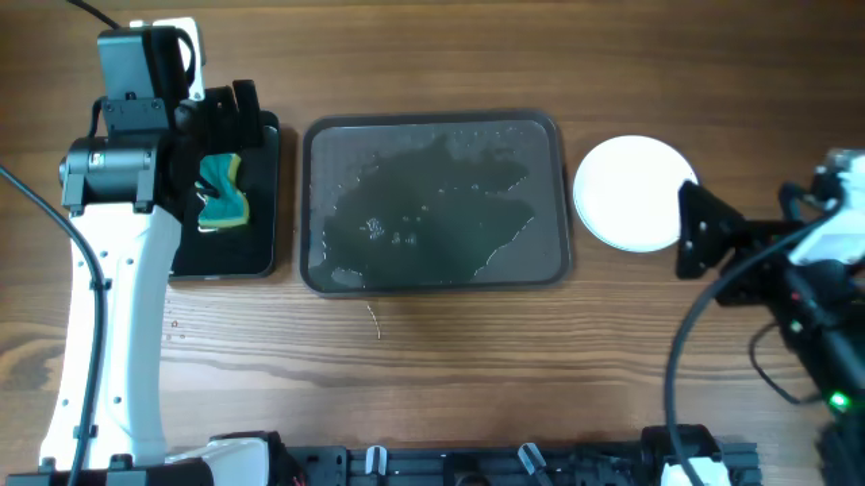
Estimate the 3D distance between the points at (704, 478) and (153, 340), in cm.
55.6
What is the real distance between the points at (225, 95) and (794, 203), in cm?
52.9
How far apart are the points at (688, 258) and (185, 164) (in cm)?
39.1
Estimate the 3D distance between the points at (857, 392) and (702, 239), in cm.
13.4
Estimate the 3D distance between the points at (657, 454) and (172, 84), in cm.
62.1
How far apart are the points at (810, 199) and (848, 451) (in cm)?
22.6
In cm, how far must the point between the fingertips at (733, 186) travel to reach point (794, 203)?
5.4
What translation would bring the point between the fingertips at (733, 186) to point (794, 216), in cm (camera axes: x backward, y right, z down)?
0.1, 5.0, 2.5
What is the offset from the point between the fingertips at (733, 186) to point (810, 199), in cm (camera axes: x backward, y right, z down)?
1.8, 5.4, 1.1
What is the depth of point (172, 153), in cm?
45.8
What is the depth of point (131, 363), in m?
0.408
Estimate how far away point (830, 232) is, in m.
0.483
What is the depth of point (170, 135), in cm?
47.3
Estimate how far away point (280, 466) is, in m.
0.698
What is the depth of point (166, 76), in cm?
49.8
